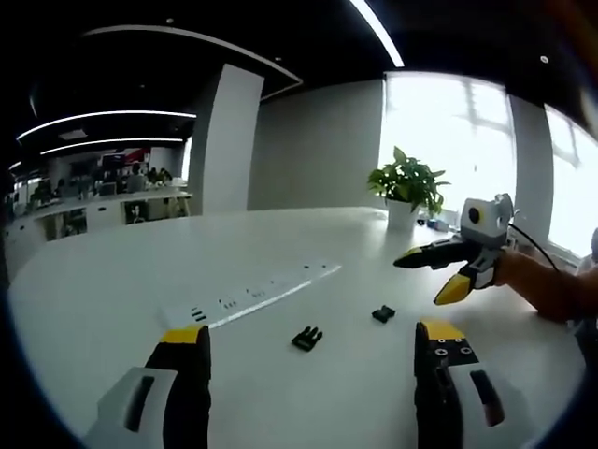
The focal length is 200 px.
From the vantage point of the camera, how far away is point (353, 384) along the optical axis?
0.124 metres

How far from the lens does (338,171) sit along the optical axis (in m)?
2.527

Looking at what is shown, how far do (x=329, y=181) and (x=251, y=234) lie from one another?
7.499 feet

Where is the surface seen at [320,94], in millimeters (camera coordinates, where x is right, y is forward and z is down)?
(207, 2454, -2140)

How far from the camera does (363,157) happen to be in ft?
7.555

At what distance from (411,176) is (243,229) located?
2.335 ft

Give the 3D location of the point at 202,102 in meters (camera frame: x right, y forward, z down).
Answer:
(-1.465, 2.010, -1.845)

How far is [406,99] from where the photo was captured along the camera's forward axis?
1.866m

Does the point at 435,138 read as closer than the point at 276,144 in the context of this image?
Yes

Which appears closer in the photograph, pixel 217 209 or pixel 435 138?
pixel 435 138

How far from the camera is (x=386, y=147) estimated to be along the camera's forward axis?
7.141ft

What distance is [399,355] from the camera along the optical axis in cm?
15.4

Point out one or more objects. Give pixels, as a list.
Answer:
- table (112, 281)

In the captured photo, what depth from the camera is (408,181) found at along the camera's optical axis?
0.737m

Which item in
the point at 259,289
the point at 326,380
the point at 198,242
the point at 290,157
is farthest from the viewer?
the point at 290,157

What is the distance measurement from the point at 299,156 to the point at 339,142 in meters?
0.689

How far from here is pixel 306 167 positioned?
9.204ft

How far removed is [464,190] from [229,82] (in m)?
3.119
